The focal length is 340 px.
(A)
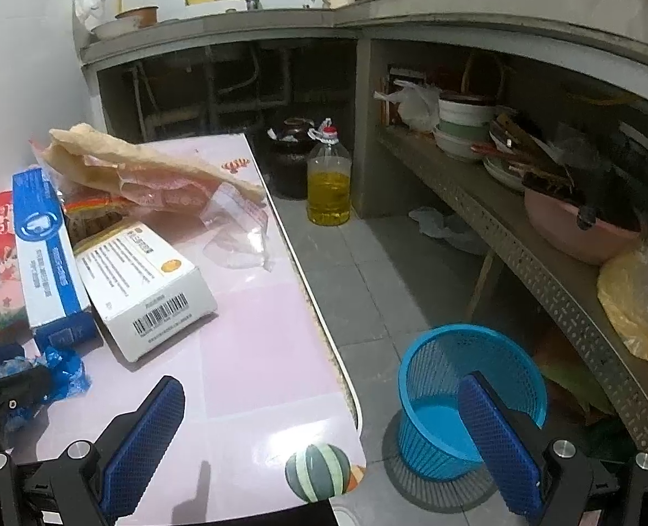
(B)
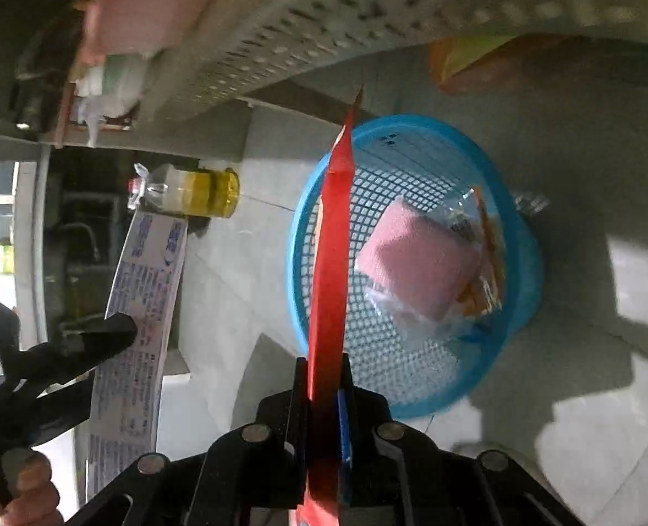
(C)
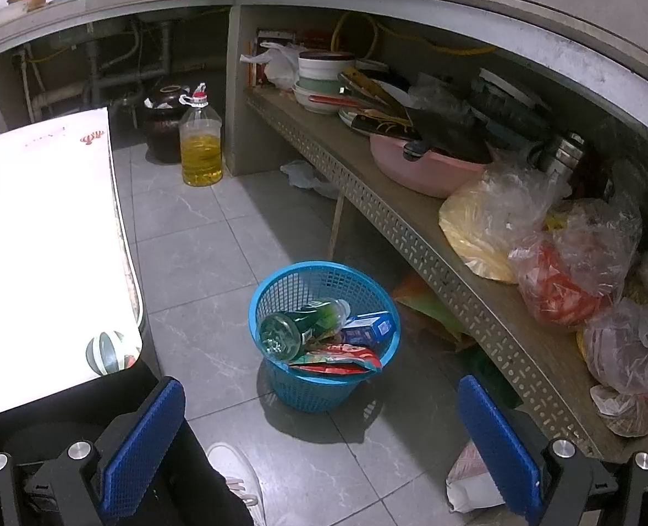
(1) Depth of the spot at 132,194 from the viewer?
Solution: around 1112 mm
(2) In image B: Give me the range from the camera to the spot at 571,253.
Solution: around 298 mm
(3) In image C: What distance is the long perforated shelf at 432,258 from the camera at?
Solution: around 481 mm
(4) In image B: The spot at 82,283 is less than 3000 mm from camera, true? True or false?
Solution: true
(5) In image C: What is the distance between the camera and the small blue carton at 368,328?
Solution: around 522 mm
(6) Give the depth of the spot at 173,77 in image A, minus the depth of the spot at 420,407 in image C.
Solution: 703 mm
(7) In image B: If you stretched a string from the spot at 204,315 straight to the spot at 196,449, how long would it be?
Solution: around 546 mm
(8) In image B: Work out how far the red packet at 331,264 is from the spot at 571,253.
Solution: around 321 mm
